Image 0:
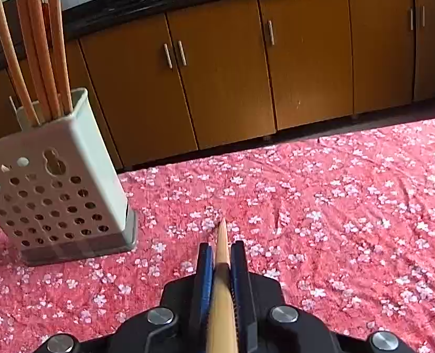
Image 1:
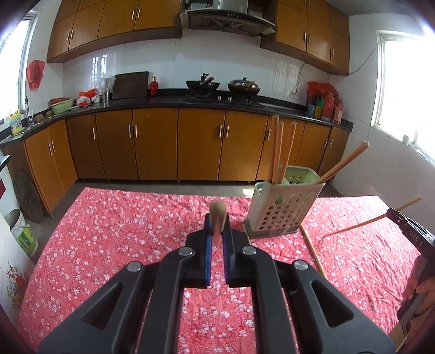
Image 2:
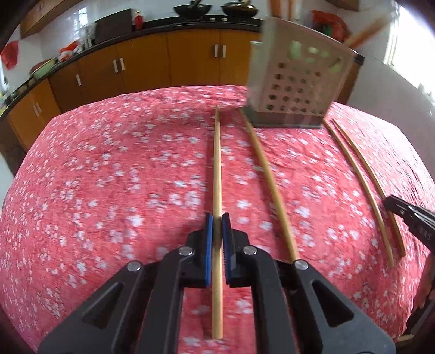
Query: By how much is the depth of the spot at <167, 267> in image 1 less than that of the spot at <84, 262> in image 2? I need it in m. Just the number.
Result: 0.03
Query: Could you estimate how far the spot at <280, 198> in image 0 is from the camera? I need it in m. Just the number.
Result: 0.31
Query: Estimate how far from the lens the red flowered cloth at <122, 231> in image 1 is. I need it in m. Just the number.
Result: 0.30
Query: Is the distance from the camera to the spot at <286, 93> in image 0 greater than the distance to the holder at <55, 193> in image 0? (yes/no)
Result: yes
